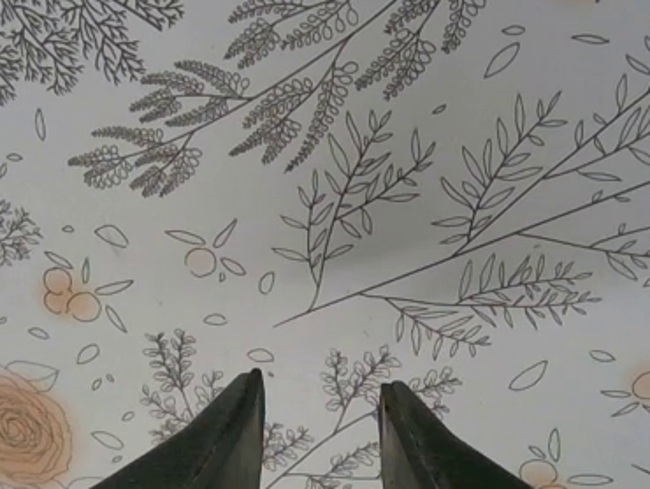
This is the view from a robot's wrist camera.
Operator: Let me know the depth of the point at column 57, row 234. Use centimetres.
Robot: 18.1 centimetres
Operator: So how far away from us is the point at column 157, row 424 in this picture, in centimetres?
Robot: 19.4 centimetres
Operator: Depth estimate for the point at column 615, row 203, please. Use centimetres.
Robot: 15.6 centimetres
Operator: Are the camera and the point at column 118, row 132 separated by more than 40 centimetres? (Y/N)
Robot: N
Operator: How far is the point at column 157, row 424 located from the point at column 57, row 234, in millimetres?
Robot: 60 millimetres
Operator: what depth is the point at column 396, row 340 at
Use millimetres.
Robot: 175 millimetres
